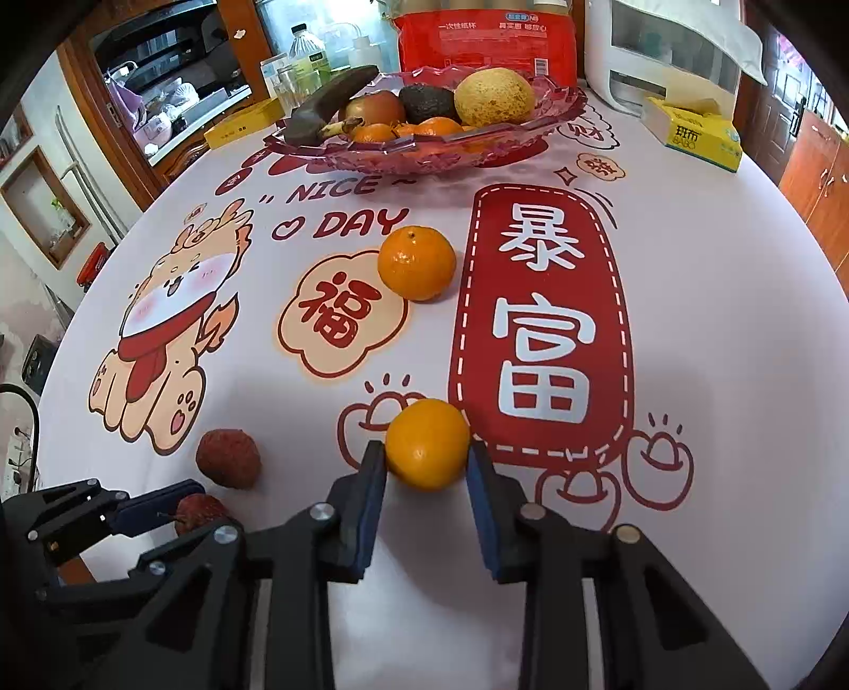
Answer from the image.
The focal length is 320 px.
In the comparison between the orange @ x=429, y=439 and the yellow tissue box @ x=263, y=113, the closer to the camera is the orange.
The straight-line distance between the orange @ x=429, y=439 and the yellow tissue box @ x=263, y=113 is 68 centimeters.
